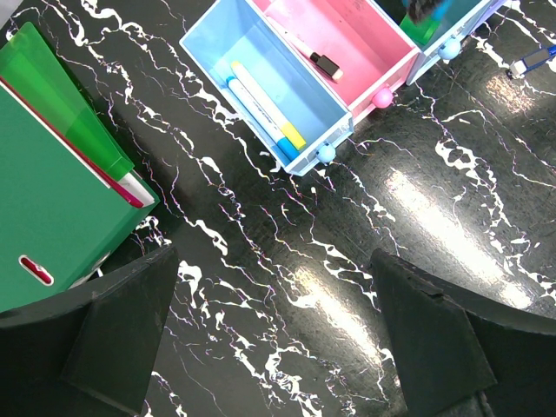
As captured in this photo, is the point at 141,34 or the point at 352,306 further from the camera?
the point at 141,34

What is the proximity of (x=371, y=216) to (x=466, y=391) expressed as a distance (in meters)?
0.291

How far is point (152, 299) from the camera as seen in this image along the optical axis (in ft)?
0.395

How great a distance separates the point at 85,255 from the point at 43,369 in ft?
1.028

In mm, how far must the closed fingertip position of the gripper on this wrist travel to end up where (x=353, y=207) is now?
230

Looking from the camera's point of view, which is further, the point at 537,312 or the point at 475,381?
the point at 537,312

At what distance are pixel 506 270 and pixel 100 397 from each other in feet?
1.216

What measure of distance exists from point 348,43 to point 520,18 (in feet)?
0.550

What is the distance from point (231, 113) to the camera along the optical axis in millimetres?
388

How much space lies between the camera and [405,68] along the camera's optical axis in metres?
0.293

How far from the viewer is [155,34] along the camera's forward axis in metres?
0.405

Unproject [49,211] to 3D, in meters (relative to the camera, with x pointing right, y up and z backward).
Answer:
(-0.228, 0.000, -0.332)

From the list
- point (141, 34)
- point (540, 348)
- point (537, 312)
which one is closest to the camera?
point (540, 348)

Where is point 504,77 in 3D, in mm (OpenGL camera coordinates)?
(225, 134, -335)

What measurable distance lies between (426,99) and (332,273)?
208 millimetres

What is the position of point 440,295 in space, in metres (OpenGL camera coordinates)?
(0.044, -0.023, -0.093)

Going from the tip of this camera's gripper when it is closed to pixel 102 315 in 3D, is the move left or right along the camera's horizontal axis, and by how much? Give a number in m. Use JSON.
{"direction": "left", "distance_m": 0.044}

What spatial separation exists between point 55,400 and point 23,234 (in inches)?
13.33

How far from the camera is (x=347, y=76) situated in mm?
359

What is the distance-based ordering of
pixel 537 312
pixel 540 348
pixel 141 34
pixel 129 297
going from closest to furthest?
1. pixel 540 348
2. pixel 129 297
3. pixel 537 312
4. pixel 141 34

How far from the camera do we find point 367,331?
362 mm

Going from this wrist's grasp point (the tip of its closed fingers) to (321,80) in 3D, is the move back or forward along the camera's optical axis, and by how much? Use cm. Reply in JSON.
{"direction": "forward", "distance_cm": 14.7}

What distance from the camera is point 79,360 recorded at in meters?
0.077

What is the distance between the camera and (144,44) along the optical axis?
1.339 ft

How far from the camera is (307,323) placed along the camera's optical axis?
0.373 metres

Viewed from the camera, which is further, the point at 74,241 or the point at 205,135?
the point at 205,135

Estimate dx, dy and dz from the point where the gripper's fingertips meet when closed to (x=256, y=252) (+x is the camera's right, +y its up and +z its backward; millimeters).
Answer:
(-24, -27, -234)
